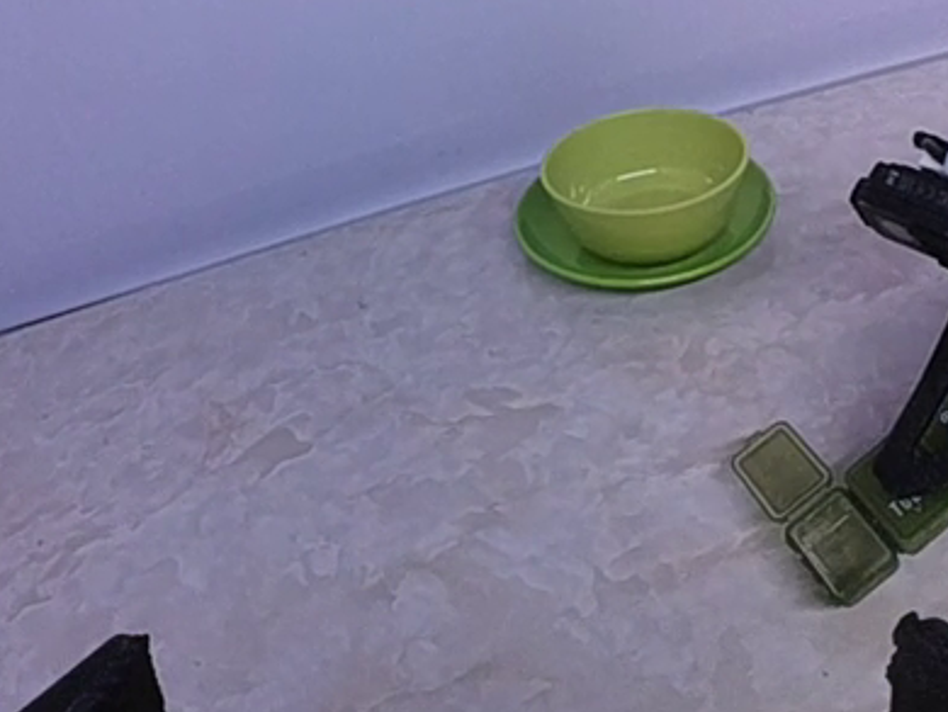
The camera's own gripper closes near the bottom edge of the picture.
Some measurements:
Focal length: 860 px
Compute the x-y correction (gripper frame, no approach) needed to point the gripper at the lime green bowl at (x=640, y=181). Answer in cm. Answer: 7.5cm right, then 9.1cm down
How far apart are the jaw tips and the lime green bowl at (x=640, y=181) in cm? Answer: approx. 42.6cm
